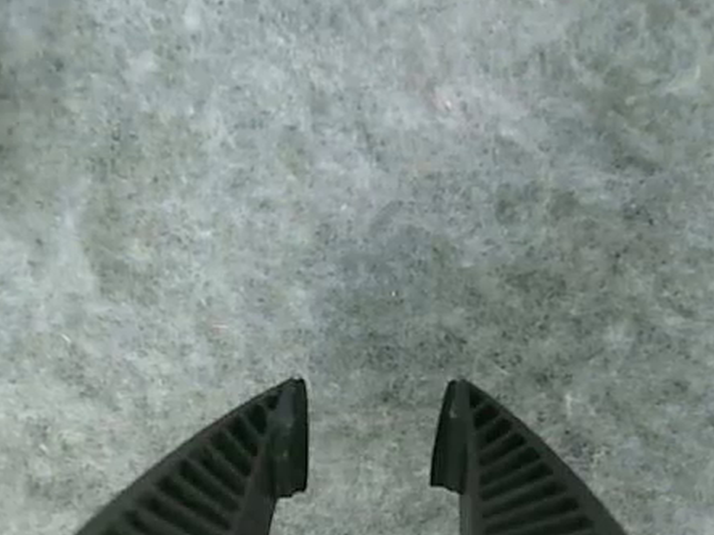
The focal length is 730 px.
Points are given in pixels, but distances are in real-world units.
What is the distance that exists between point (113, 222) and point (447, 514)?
3.73 inches

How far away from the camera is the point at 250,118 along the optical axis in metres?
0.15

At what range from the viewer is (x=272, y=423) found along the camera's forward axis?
116 mm

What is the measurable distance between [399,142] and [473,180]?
18 mm

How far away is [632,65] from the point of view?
0.16 meters

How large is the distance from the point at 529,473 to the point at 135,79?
0.11 m

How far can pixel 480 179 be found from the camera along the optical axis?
15.8 cm

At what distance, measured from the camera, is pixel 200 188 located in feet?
0.50

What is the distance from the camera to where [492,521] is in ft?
0.31

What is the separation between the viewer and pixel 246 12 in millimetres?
153

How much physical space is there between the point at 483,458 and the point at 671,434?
0.07 metres

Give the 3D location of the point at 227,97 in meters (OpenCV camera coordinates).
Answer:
(-0.027, -0.036, 0.153)

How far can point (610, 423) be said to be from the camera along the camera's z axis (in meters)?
0.16

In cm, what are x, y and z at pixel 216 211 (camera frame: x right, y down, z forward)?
(-3.0, -1.2, 15.3)

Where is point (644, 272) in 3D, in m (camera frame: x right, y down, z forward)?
(0.063, 0.001, 0.161)

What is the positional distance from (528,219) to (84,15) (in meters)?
0.10

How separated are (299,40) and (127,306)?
0.07 metres

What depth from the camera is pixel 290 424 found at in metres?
0.12
